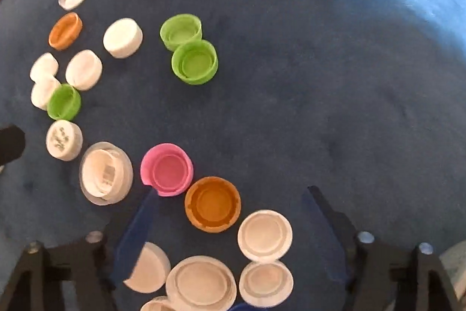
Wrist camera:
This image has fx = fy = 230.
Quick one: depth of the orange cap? Approximately 12.3 centimetres
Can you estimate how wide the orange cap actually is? Approximately 3.1 centimetres
